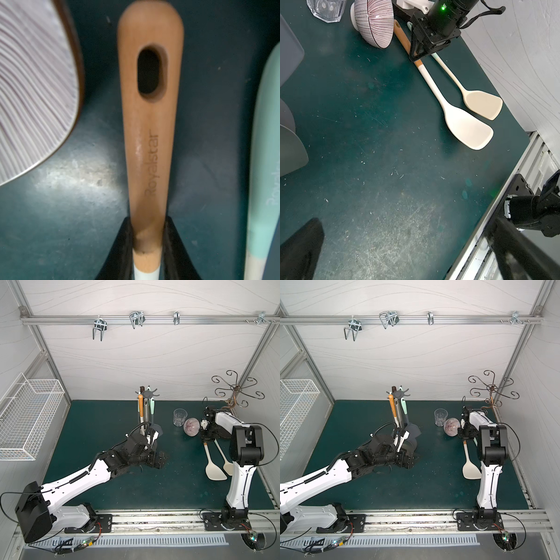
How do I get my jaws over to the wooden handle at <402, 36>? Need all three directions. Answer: left: 12 mm / up: 84 mm / forward: 387 mm
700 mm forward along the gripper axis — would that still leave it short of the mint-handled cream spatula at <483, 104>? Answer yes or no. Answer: no
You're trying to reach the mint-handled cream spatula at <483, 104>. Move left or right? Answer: right
